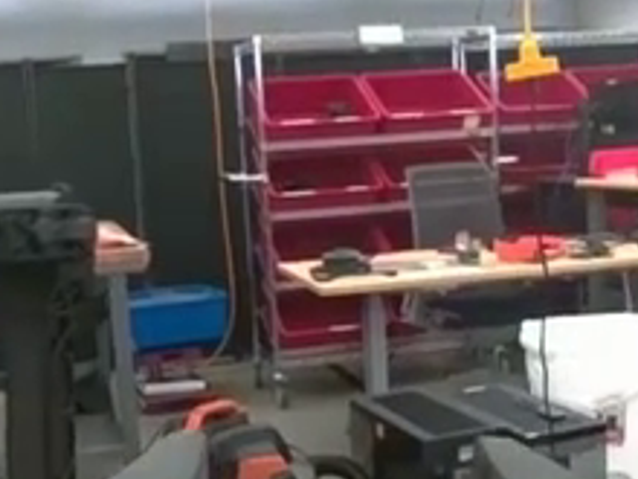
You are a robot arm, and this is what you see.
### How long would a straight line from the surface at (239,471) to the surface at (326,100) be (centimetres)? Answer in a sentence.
The surface at (239,471) and the surface at (326,100) are 245.8 centimetres apart.

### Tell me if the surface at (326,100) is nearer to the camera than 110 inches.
No.

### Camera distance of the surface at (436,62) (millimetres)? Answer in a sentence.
Seen from the camera, the surface at (436,62) lies at a depth of 4892 millimetres.

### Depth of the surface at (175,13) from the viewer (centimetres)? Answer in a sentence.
The estimated depth of the surface at (175,13) from the camera is 523.1 centimetres.

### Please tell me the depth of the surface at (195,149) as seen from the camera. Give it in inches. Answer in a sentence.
The camera sees the surface at (195,149) at a depth of 189.7 inches.

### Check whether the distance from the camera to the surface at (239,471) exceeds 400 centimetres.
No.

